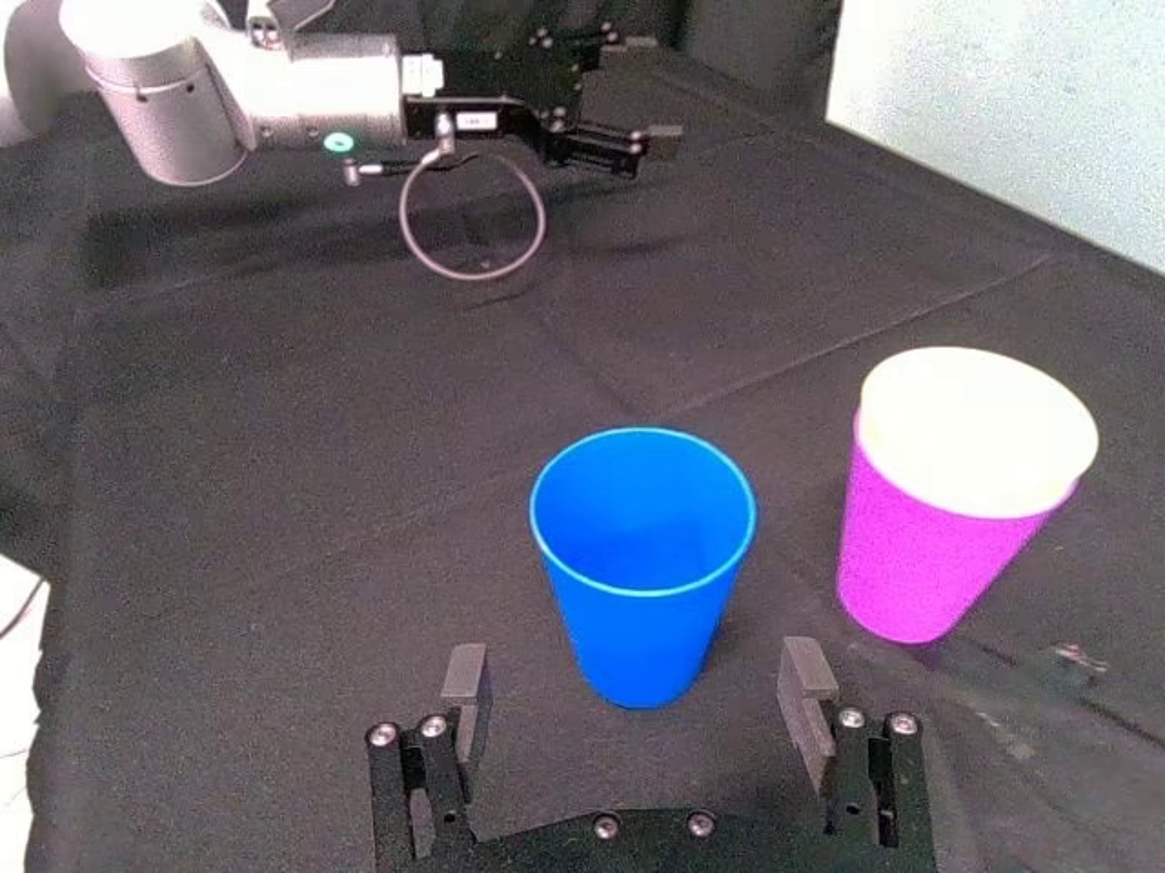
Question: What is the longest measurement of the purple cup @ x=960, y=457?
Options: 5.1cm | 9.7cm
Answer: 9.7cm

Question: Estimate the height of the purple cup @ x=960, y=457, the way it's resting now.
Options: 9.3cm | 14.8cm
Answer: 9.3cm

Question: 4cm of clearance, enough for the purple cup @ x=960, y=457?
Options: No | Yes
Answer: No

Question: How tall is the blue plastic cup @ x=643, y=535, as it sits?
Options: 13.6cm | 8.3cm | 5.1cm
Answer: 8.3cm

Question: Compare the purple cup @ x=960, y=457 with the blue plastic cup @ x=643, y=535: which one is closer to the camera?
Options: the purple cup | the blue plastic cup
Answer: the purple cup

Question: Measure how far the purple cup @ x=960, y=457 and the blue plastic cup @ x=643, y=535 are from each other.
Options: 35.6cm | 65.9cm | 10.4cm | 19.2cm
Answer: 10.4cm

